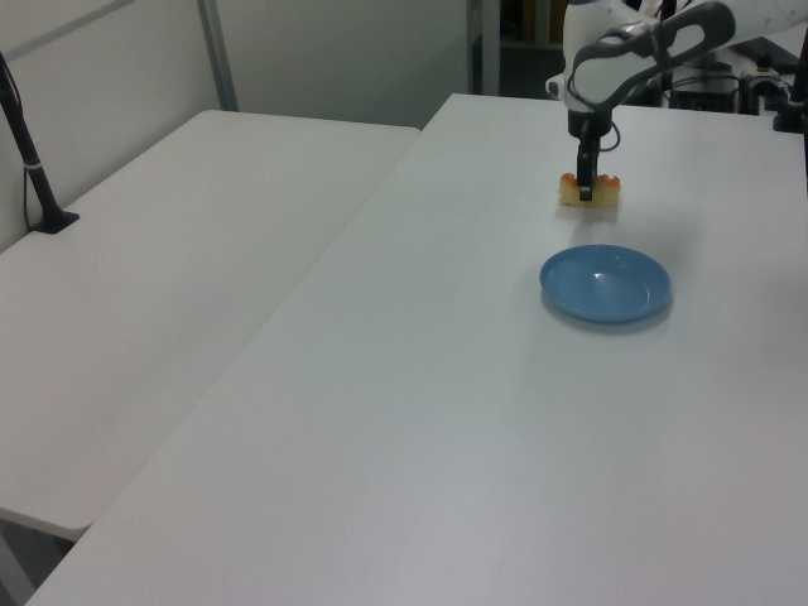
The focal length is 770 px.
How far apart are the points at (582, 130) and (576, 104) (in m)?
0.05
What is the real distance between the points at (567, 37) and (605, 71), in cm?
14.8
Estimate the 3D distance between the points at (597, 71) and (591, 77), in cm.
1.3
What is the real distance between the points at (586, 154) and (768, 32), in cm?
37.4
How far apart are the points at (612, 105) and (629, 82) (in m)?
0.05
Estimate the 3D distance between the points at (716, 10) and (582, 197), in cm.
44.6
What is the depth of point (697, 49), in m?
1.04
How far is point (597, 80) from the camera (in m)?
1.14
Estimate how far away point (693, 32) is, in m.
1.03
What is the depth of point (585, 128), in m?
1.32
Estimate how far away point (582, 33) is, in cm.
121.6
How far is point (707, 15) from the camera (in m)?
1.01
